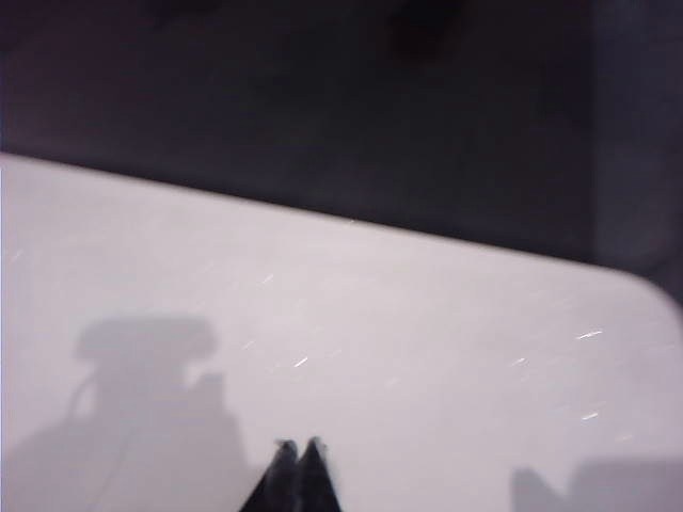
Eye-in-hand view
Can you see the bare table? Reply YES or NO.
YES
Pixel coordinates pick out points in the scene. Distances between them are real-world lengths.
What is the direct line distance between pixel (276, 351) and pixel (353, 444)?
Approx. 8.2 cm
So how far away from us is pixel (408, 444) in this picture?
Approx. 30.0 cm
